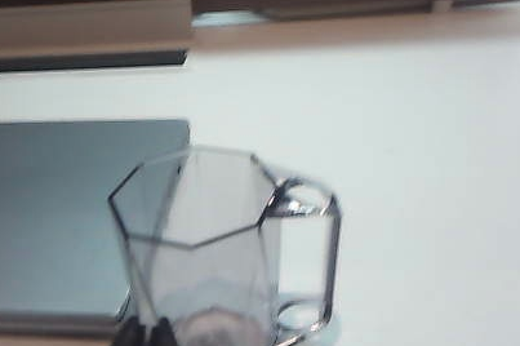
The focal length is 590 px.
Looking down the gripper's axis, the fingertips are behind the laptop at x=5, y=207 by 261 mm.
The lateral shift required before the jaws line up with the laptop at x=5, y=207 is 140 mm to the left.
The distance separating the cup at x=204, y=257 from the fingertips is 154 mm.
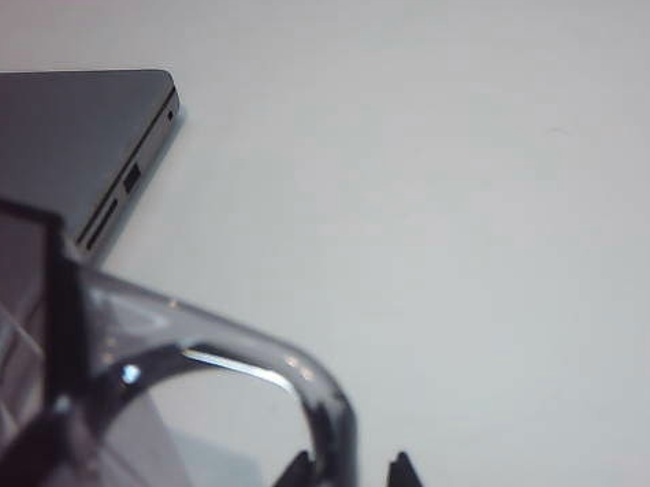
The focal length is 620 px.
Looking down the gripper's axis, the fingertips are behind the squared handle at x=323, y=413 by 59 mm.
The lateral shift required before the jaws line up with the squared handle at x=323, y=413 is 17 mm to the left.
